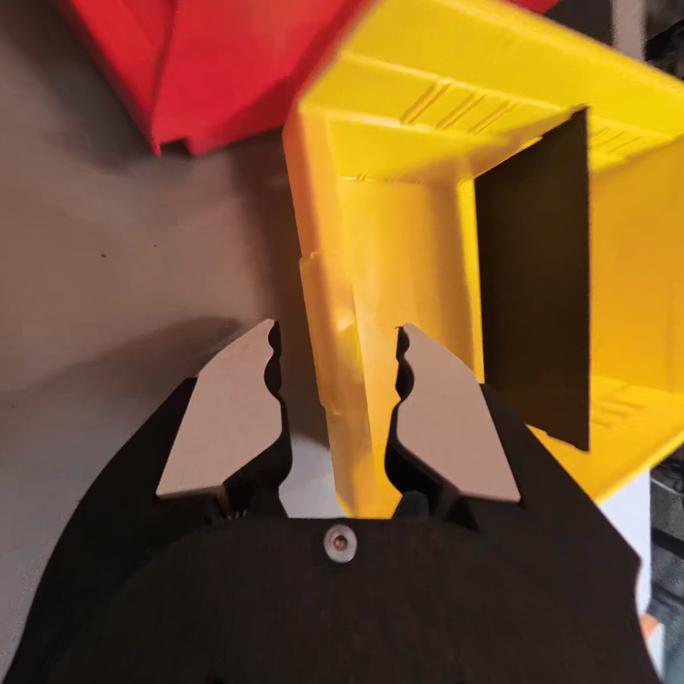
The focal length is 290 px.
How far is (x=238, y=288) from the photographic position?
0.537 ft

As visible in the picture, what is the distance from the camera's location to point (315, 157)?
0.118 m

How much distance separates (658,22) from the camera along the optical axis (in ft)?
5.559

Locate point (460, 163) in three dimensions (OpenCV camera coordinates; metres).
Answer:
(0.076, -0.115, 0.185)

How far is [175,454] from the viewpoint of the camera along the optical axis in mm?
68

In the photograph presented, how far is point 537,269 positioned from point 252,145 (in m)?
0.191

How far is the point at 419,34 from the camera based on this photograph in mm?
95

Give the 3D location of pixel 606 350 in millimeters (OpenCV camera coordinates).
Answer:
(248, 8, 269)

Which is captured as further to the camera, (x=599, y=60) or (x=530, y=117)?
(x=530, y=117)

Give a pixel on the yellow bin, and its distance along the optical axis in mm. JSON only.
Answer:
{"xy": [407, 155], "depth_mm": 165}

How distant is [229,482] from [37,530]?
0.491 feet

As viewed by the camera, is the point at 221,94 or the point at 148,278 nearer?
the point at 221,94

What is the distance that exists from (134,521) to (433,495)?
0.203ft

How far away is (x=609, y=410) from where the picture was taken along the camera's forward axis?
224 millimetres

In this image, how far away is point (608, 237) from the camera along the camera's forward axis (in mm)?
254

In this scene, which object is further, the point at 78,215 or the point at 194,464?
the point at 78,215

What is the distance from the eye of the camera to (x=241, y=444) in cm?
7.0

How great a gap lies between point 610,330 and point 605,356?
1.00 inches
